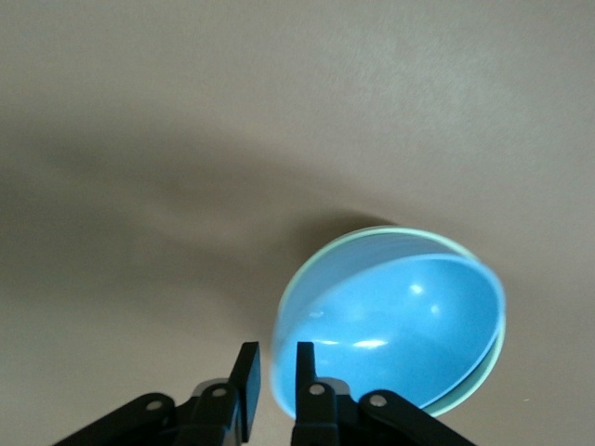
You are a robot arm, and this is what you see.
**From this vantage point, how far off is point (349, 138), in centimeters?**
23.5

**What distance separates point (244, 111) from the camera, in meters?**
0.229

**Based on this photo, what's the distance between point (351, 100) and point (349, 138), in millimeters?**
24

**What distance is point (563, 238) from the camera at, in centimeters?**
25.6

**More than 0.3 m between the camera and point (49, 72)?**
No.

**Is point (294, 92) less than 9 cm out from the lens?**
No.

